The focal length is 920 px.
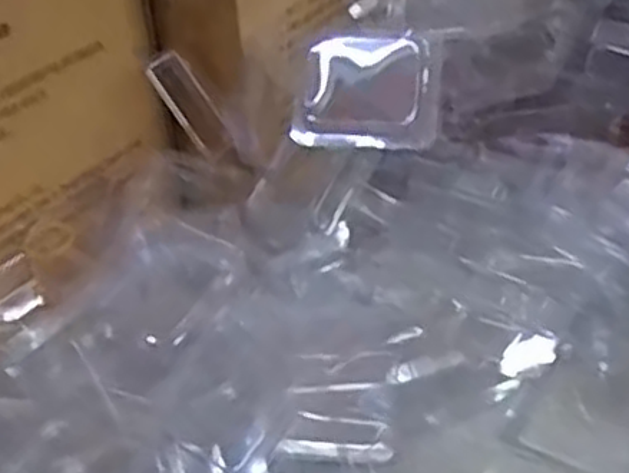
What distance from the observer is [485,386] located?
52.8 centimetres

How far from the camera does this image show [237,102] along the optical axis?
587 millimetres

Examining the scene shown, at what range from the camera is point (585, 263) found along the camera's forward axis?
0.61 metres

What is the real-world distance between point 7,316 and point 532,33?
40.5cm

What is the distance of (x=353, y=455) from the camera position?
0.48 meters

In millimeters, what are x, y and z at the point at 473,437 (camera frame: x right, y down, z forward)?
(87, 111, 502)

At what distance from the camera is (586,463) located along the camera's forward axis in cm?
49.0

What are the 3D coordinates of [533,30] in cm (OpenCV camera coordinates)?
(15.6, -14.5, 66.2)

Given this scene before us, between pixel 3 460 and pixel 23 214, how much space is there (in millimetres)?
163

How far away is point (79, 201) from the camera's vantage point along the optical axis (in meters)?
0.61

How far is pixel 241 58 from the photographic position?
1.908 ft

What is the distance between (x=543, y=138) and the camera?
0.71 meters

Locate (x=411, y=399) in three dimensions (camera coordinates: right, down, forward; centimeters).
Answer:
(5.5, 9.2, 51.5)

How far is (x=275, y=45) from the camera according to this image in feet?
2.06
